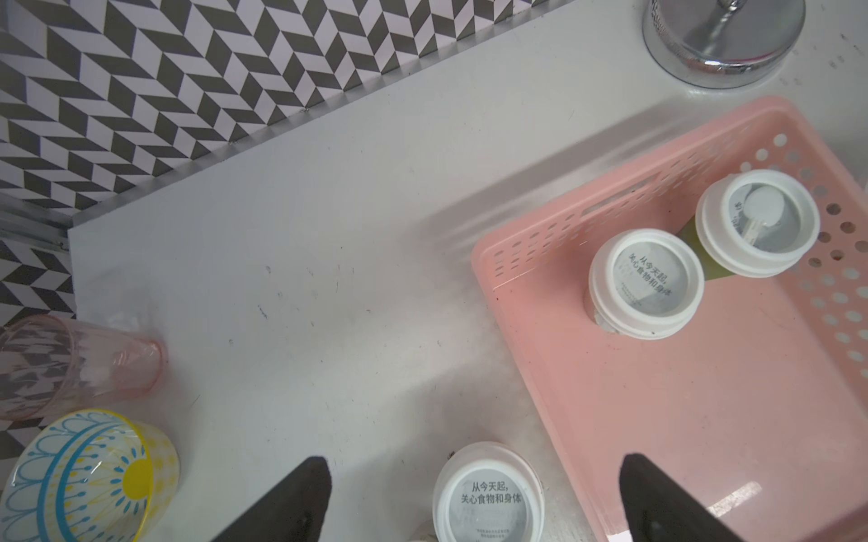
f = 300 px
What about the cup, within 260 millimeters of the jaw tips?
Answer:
Yes
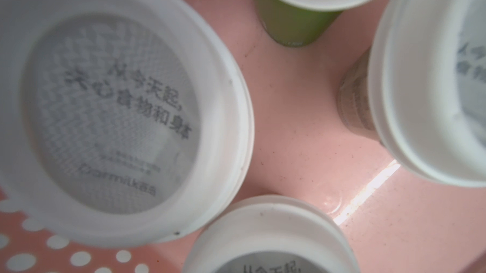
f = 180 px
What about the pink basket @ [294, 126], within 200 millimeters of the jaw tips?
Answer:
Yes
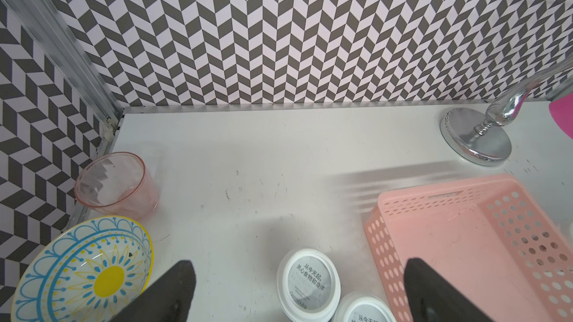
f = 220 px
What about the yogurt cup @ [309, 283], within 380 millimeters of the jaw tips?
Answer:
Yes
